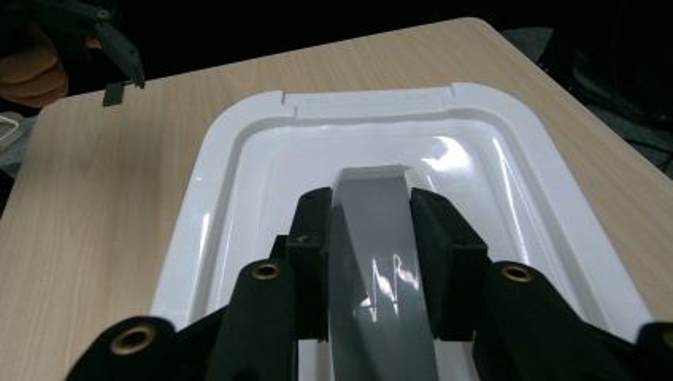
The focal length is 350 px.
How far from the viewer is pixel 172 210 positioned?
318mm

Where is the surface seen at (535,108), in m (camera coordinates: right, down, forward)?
(0.222, -0.091, 0.382)

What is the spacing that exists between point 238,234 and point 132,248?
208 millimetres

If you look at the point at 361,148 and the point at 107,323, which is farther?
the point at 107,323

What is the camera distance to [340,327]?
0.07 m

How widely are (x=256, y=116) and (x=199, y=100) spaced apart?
0.27 meters

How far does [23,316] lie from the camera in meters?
0.26

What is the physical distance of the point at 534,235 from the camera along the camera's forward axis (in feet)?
0.45

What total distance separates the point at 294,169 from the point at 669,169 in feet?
5.12

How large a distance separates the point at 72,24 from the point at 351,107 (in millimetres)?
199

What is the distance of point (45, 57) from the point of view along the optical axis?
0.25m

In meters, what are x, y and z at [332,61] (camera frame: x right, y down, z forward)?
(-0.005, -0.170, 0.453)

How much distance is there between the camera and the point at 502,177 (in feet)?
0.54

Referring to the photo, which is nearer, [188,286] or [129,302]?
[188,286]

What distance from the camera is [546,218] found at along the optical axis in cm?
13.6

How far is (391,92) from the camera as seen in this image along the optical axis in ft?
0.63

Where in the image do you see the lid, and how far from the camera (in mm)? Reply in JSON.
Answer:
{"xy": [238, 173], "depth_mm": 167}

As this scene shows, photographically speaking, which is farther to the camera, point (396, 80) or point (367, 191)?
point (396, 80)
